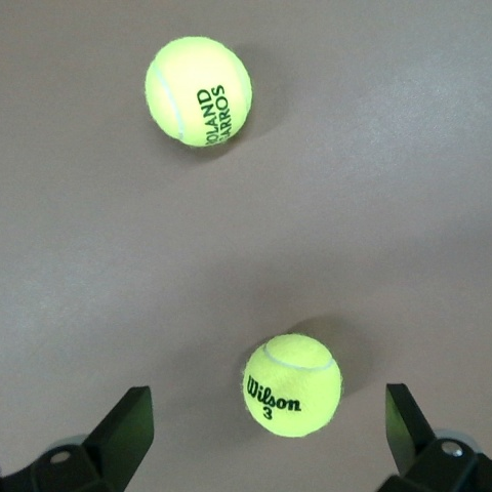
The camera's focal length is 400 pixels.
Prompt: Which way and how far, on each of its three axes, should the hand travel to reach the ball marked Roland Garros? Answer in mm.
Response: 45 millimeters left, 144 millimeters up, 85 millimeters forward

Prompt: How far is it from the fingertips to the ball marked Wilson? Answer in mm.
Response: 88 millimeters

